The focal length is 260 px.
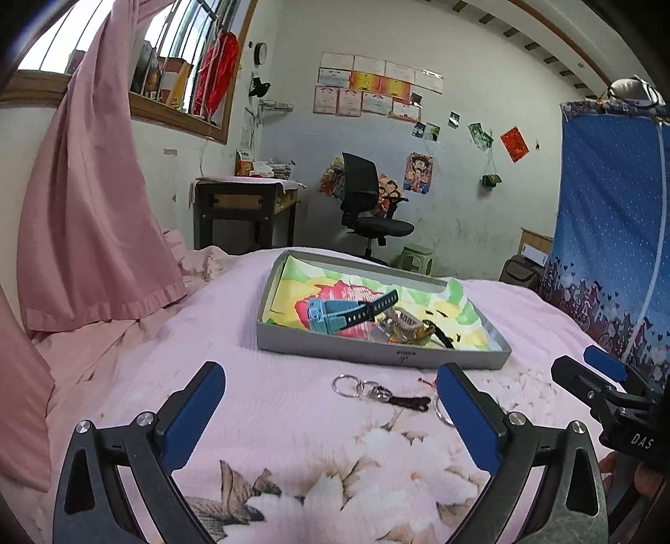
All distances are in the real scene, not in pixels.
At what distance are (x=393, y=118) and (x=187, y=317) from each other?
2326 millimetres

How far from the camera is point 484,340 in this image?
366 millimetres

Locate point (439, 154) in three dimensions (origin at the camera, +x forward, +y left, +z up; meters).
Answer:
(1.982, -1.003, 1.262)

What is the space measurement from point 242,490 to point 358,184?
1.959 m

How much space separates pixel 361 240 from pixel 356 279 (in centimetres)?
188.0

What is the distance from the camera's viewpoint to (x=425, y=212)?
2207mm

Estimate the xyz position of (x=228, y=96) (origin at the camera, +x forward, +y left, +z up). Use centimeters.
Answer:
(104.7, 56.9, 109.1)

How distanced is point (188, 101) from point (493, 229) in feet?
9.072

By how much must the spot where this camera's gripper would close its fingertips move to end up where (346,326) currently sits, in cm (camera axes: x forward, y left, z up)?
(15.2, -1.7, -0.4)

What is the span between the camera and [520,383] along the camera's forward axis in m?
0.264

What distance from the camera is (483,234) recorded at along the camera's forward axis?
2279 mm

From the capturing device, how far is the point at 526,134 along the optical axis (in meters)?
1.809

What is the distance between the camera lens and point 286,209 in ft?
7.009

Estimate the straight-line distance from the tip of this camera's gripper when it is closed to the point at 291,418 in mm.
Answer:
86

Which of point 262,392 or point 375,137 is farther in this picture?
point 375,137

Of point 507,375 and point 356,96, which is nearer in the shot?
point 507,375

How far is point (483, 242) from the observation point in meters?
2.309

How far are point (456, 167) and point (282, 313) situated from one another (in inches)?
95.08

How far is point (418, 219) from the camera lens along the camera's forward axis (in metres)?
2.234

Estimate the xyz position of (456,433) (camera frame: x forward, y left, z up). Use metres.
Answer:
(0.196, -0.119, -0.134)

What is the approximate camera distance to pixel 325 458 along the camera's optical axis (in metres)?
0.145

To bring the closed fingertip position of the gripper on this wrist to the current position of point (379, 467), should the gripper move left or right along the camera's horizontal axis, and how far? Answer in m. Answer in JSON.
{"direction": "right", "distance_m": 0.033}

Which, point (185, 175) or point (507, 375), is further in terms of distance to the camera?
point (185, 175)

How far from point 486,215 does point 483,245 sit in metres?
0.320

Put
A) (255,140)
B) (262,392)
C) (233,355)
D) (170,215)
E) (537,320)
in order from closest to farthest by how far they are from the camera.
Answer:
(262,392) → (233,355) → (537,320) → (170,215) → (255,140)

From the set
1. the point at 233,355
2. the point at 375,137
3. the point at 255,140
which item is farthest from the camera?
the point at 375,137

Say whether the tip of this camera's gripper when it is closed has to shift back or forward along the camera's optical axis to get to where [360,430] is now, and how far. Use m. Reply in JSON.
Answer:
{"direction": "forward", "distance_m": 0.047}
